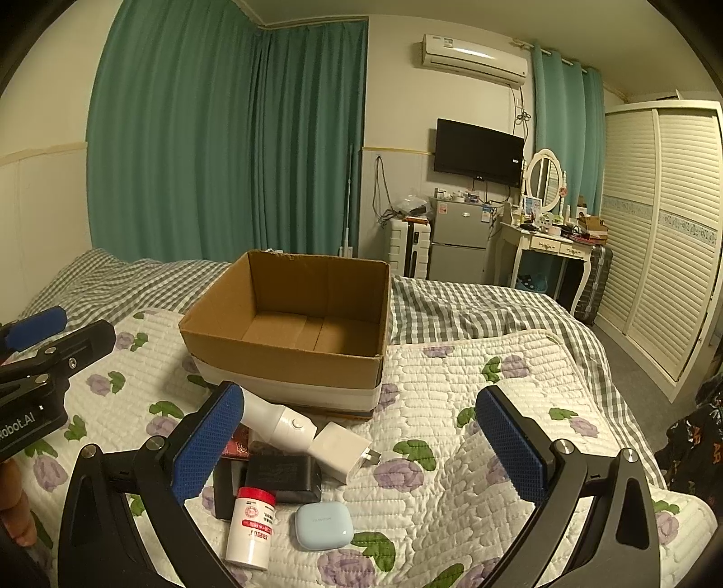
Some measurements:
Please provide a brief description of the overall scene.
The photo shows a bedroom in which an open cardboard box and several small items rest on a bed with a floral quilt, with dark gripper jaws in the foreground. Green curtains, a television, a small refrigerator, a dressing table and a white wardrobe are visible in the background.

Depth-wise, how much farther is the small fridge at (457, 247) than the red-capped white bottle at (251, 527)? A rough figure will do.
164 centimeters

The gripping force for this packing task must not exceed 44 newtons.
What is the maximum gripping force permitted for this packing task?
The maximum permitted gripping force is 44 newtons.

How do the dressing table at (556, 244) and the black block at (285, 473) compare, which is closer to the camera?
The black block

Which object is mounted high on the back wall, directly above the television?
It is a white wall-mounted air conditioner.

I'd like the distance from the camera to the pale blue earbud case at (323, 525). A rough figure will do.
18 centimeters

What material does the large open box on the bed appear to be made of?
Brown cardboard

